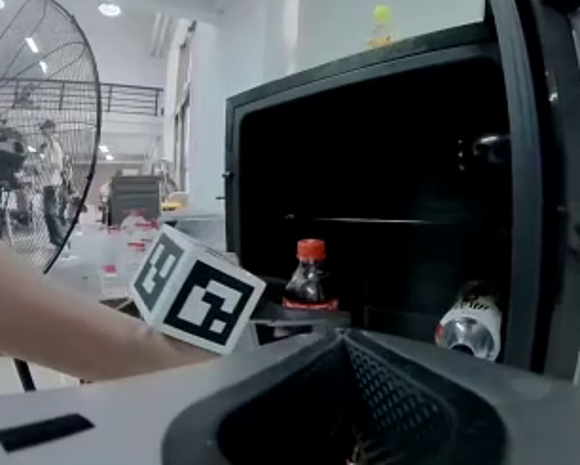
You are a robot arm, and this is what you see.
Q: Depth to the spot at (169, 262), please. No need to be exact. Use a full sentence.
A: From where the picture was taken, the spot at (169, 262) is about 21 cm away.
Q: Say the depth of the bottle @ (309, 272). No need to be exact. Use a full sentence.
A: The bottle @ (309, 272) appears at a camera distance of 31 cm.
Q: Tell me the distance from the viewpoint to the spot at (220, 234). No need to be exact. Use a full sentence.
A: The estimated depth of the spot at (220, 234) from the camera is 149 cm.
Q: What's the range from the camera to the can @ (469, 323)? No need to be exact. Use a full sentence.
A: The camera sees the can @ (469, 323) at a depth of 32 cm.
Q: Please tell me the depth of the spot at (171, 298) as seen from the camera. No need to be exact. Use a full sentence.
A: The distance from the camera to the spot at (171, 298) is 20 cm.
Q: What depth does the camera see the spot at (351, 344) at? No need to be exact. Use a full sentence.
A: From the viewpoint of this photo, the spot at (351, 344) is 10 cm away.
